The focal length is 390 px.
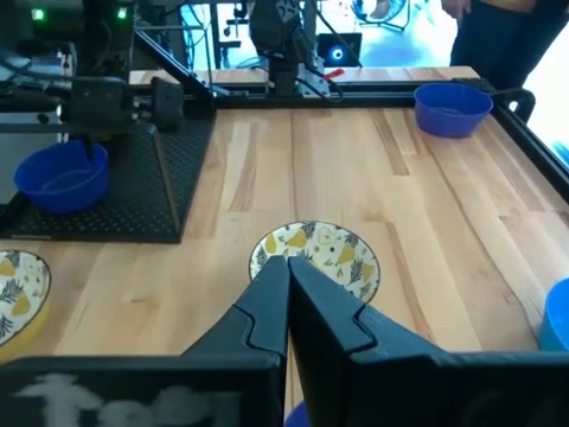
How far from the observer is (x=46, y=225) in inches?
18.42

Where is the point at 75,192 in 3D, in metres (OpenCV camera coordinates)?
(-0.263, -0.026, 0.464)

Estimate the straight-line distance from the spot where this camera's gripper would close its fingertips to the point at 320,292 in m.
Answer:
0.03

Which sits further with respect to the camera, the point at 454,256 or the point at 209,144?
the point at 209,144

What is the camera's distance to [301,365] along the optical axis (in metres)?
0.09

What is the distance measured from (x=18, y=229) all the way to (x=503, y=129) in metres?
0.74

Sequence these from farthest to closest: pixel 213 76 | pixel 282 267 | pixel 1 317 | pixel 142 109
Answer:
pixel 213 76 > pixel 142 109 > pixel 1 317 > pixel 282 267

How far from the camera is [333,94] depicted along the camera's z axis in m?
0.71

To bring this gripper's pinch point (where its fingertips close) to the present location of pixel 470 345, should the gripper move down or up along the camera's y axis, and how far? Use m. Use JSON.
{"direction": "down", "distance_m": 0.104}

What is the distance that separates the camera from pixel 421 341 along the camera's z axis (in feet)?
0.21

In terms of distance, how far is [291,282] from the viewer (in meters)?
0.09

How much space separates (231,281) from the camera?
0.41m

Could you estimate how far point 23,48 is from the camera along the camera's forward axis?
1.088 feet

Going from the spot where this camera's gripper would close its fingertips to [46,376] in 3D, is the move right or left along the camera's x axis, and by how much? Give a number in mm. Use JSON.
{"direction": "left", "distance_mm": 24}

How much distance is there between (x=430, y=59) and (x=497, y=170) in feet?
9.76

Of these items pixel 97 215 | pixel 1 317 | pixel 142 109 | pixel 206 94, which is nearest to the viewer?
pixel 1 317

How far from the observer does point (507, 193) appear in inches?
20.92

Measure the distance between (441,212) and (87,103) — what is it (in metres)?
0.43

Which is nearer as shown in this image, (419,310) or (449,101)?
(419,310)

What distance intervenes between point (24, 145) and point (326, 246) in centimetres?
245.5

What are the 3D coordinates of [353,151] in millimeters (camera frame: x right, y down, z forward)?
(106, -97, 606)

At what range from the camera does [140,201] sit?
1.666 feet

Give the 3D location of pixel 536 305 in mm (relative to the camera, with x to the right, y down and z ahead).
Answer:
(251, 92, 401)

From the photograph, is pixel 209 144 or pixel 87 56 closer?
pixel 87 56

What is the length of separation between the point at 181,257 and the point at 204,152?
0.21m

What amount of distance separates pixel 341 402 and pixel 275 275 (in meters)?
0.03

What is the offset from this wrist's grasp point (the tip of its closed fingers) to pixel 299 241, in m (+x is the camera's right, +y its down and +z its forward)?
(0.012, 0.011, 0.300)
